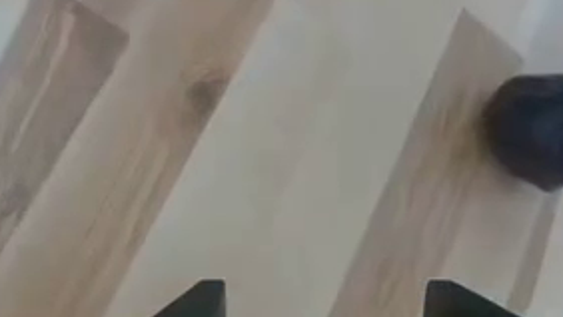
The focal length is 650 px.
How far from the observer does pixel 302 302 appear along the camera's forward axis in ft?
0.902

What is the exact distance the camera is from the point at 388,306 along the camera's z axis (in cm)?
29.2

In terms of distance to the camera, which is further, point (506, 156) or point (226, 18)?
point (506, 156)

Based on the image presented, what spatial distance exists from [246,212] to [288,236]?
0.022m

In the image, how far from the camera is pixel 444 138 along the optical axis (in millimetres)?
319

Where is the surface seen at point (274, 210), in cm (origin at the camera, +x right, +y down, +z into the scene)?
(-0.3, 2.2, 27.6)

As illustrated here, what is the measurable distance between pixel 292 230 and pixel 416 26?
4.79 inches

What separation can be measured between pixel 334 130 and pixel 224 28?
2.60 inches

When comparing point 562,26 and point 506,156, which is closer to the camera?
point 506,156

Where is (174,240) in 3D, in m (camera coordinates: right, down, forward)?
(-0.042, 0.033, 0.256)

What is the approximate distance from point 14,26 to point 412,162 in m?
0.182

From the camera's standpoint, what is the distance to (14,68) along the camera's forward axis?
240 millimetres

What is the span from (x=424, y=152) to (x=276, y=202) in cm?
8.2

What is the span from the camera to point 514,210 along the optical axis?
13.06 inches

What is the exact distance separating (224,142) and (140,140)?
35 mm

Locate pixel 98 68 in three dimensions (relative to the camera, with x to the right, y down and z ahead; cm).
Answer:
(-7.1, -3.5, 25.3)

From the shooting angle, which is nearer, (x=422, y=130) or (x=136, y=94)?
(x=136, y=94)

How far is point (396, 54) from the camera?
1.032 ft

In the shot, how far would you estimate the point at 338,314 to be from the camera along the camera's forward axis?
281 millimetres

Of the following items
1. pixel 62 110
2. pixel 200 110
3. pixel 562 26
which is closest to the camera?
pixel 62 110

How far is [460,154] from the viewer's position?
322mm

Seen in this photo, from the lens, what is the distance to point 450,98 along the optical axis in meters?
0.325

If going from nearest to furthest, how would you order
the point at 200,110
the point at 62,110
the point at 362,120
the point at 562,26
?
the point at 62,110
the point at 200,110
the point at 362,120
the point at 562,26
